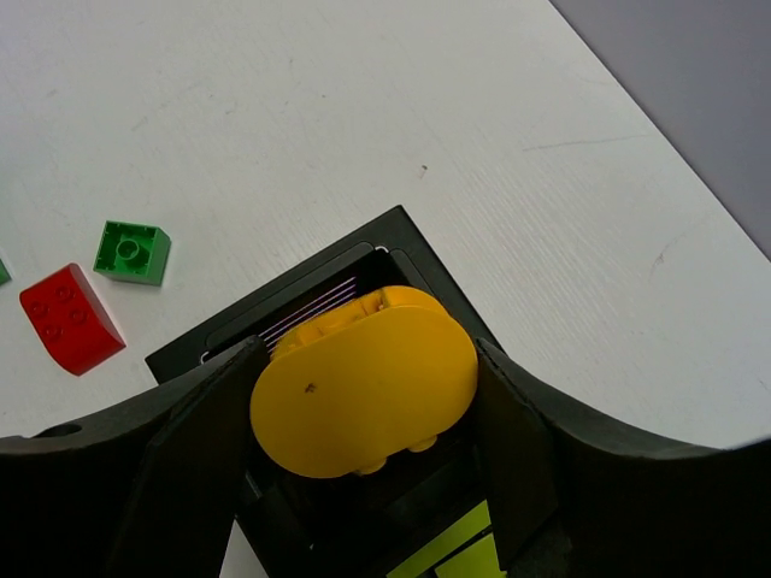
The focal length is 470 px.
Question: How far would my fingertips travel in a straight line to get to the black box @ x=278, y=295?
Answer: 1.6 inches

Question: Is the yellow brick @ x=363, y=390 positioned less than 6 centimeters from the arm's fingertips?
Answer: yes

